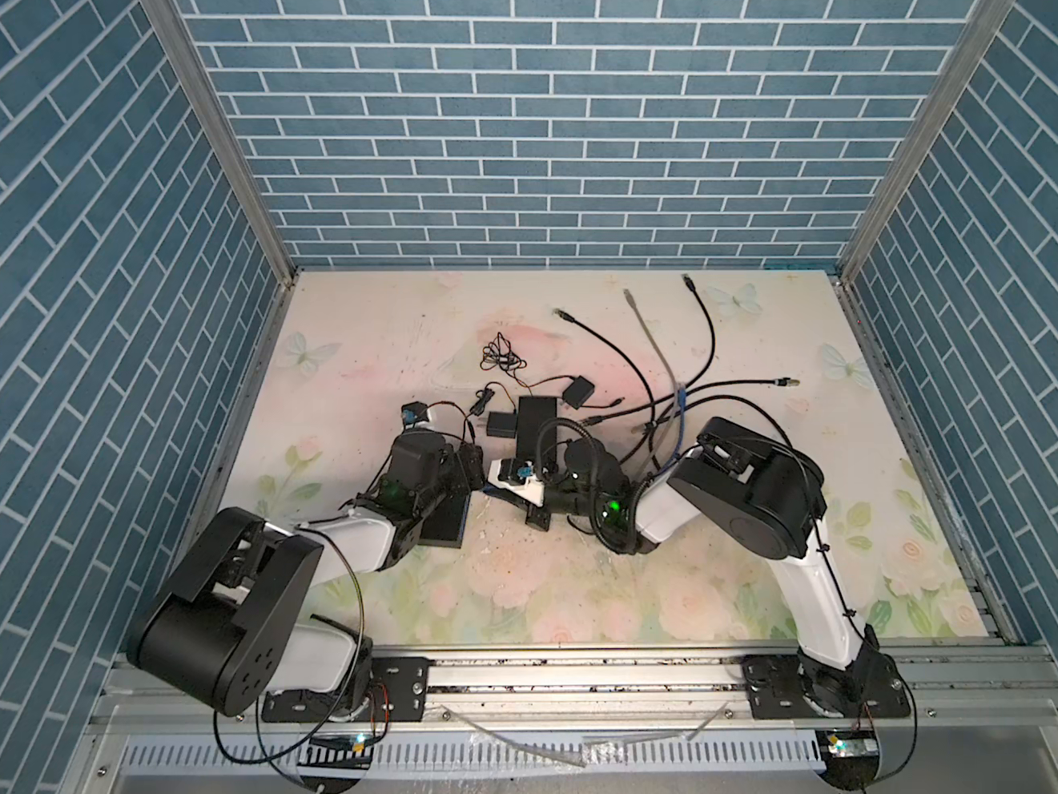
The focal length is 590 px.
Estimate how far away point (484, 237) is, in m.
1.224
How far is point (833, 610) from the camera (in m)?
0.611
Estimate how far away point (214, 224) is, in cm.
101.9
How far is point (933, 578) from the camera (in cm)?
85.3
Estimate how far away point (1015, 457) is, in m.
0.836
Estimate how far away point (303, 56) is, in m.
0.928
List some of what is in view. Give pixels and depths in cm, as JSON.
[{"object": "aluminium front rail", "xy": [422, 691], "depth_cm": 74.6}, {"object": "black short ethernet cable", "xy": [561, 314], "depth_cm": 115.9}, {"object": "black power adapter", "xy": [581, 388], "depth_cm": 103.6}]
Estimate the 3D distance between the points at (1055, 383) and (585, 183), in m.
0.763
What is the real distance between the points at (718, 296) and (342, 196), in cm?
77.1
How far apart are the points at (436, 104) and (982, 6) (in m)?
0.838
